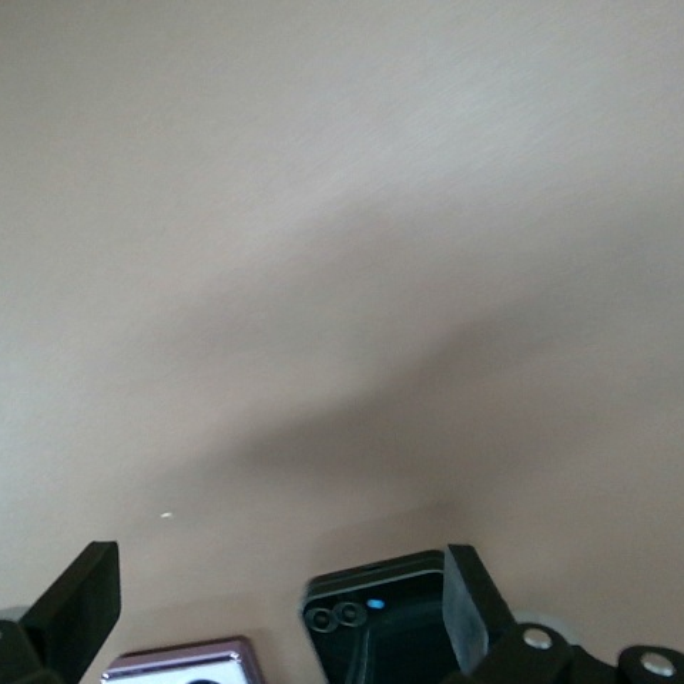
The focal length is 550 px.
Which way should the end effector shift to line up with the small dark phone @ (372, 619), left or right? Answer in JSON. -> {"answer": "right"}
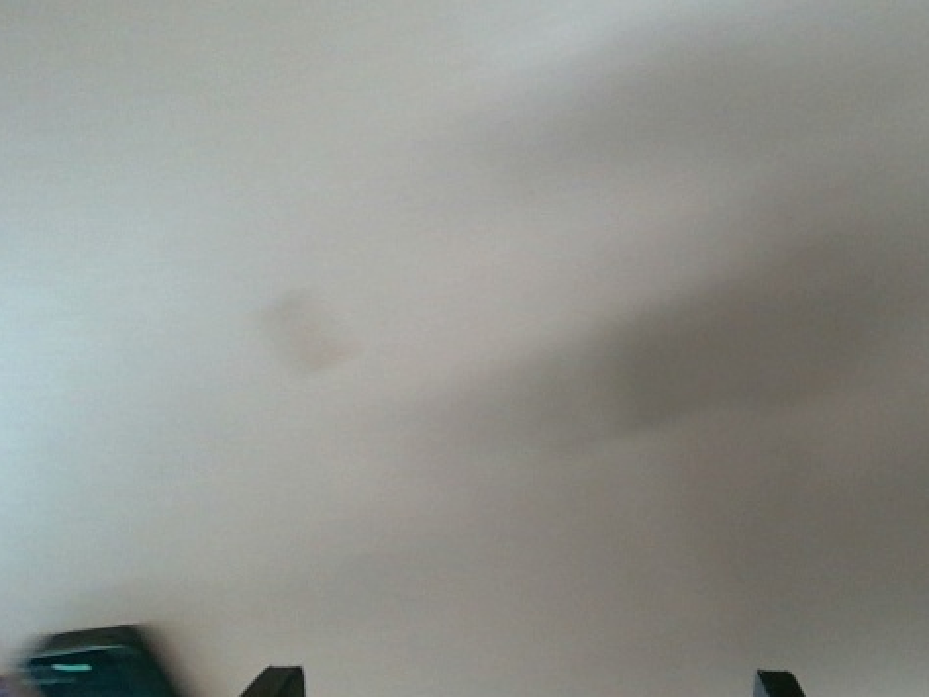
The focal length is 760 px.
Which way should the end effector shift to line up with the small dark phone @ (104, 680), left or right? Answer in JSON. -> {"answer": "left"}
